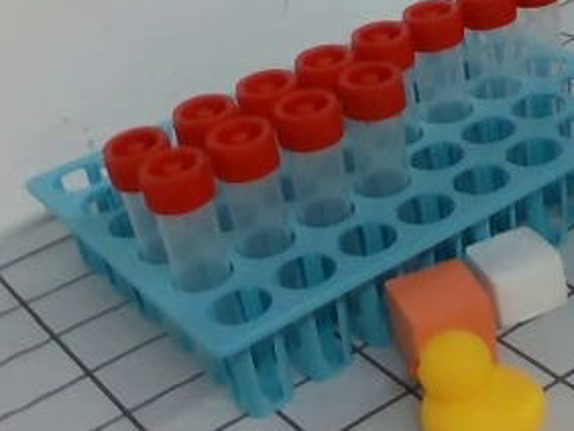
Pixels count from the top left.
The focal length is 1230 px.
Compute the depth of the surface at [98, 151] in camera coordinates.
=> That's 63.3 cm.
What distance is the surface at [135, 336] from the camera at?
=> The surface at [135, 336] sits about 58.6 cm away.
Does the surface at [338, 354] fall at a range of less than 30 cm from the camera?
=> nope
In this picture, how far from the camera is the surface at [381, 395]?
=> The surface at [381, 395] sits about 51.5 cm away.
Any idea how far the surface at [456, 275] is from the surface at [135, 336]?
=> roughly 16.3 cm
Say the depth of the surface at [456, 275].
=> About 51.1 cm.
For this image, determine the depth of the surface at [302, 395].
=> 52.4 cm, roughly.
